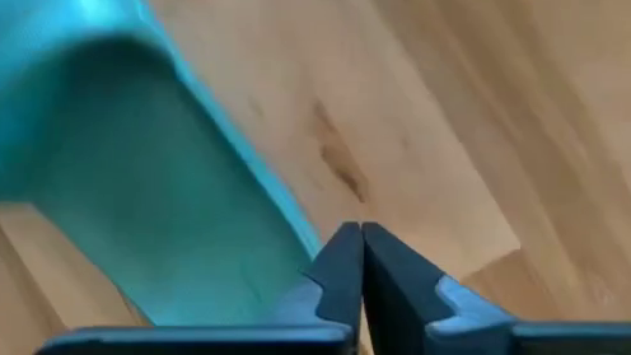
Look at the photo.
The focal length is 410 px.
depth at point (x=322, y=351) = 35 millimeters
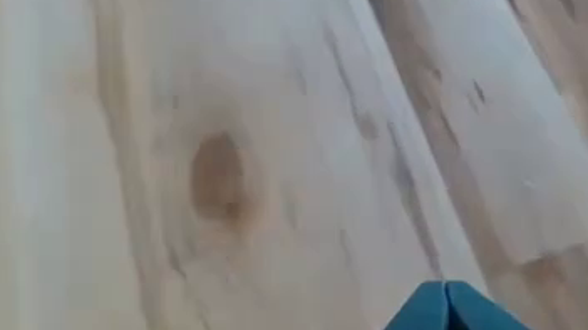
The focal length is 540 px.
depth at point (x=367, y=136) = 172 millimeters
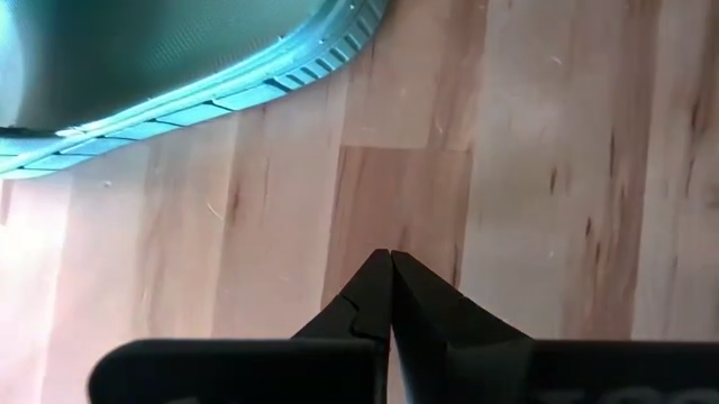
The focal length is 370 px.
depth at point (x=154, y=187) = 152 millimeters
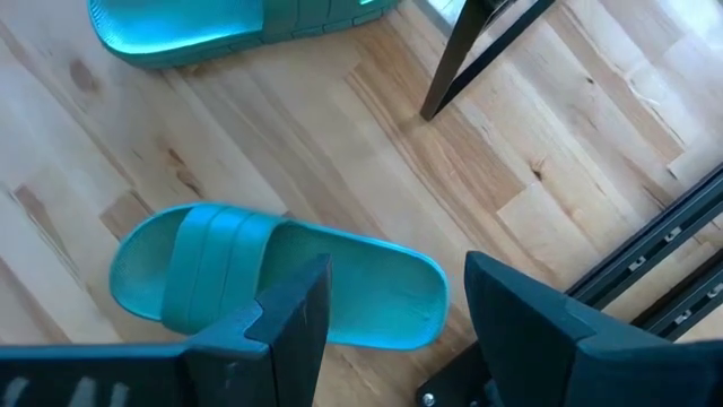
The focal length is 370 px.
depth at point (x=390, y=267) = 295 millimeters
